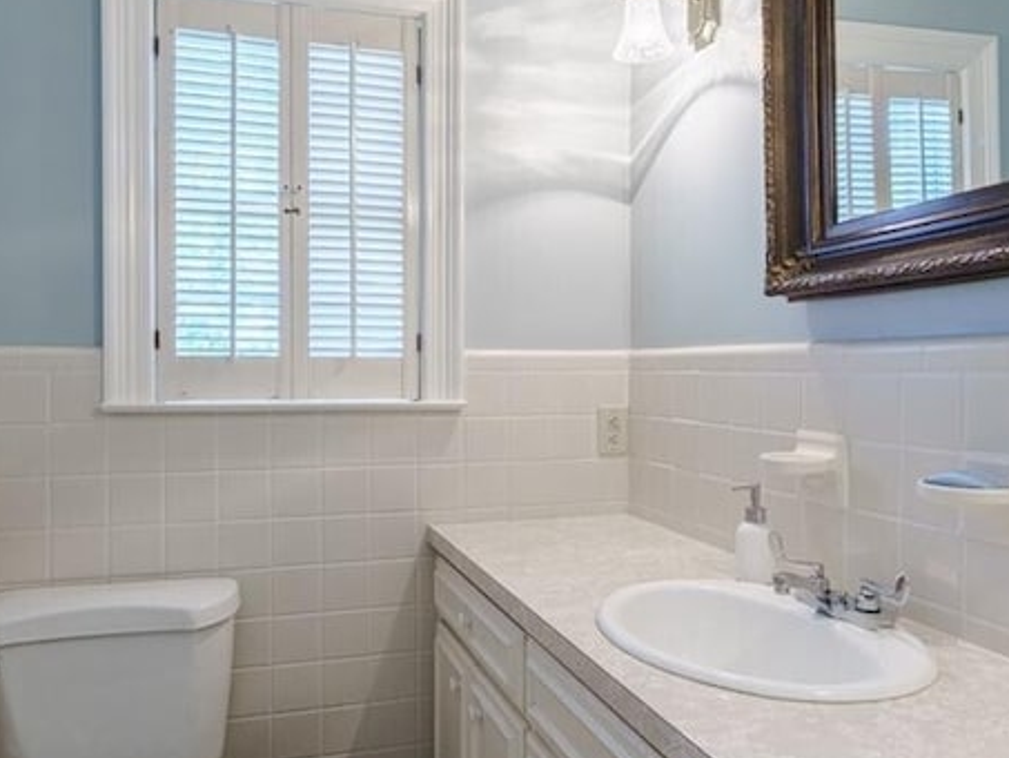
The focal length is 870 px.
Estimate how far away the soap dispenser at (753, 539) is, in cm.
150.6
